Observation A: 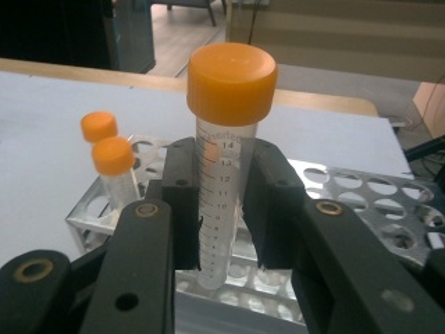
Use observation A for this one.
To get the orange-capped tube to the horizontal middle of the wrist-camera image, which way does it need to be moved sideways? right
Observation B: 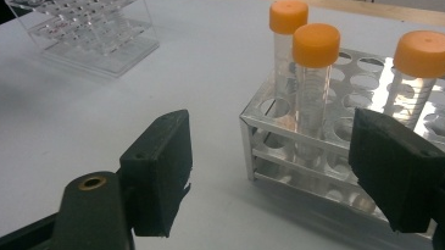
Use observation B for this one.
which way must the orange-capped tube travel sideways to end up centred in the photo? left
